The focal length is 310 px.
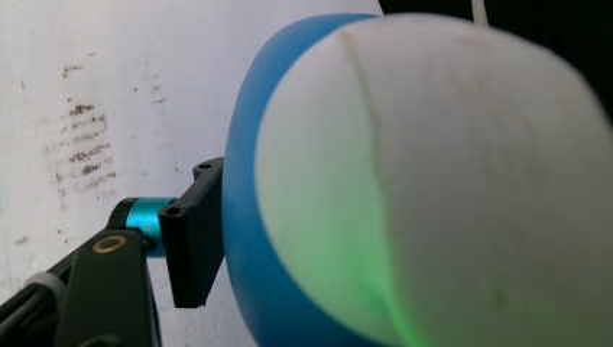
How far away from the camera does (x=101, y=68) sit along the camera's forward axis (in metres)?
0.23

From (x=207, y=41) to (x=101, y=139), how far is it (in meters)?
0.10

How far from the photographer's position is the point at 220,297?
0.20 m

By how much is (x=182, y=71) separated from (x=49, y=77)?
0.10 metres

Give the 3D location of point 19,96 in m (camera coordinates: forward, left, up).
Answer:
(0.225, 0.207, 0.056)

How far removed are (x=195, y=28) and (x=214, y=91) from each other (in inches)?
2.18

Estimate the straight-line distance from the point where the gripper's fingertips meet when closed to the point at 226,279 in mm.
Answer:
128

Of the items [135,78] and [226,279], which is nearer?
[226,279]

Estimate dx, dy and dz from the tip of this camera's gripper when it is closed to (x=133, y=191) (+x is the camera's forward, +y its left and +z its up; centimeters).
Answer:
(10.1, 12.8, -0.5)

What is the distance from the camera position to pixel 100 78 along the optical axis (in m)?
0.23

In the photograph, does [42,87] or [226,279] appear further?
[42,87]

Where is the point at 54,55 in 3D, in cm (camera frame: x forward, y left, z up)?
(23.2, 18.8, 8.8)

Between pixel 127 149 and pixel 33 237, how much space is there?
0.268 ft

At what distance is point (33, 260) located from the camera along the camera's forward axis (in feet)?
0.67

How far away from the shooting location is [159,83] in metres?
0.23

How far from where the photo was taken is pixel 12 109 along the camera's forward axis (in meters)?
0.22

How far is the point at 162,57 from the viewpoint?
0.771 ft

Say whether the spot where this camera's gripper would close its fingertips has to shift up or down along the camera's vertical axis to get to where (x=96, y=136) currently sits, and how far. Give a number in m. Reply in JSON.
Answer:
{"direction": "up", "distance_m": 0.034}

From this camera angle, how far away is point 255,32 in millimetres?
242

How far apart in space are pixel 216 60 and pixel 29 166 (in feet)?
0.49

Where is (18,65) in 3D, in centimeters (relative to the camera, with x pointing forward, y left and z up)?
(22.9, 21.2, 7.9)

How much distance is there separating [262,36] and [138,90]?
0.10 metres

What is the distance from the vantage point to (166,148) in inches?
8.72
